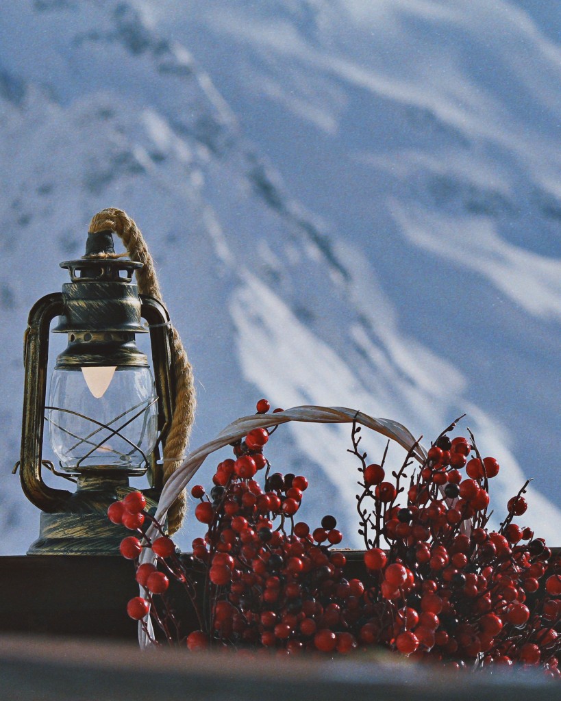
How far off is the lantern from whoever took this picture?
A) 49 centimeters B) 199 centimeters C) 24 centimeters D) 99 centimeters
D) 99 centimeters
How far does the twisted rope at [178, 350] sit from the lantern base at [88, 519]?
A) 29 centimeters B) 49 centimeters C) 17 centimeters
C) 17 centimeters
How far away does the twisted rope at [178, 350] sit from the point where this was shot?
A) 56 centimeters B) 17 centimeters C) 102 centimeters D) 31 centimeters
C) 102 centimeters
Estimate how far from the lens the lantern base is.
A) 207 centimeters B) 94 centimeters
B) 94 centimeters
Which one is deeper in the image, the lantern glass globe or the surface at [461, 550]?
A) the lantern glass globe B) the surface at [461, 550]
A) the lantern glass globe
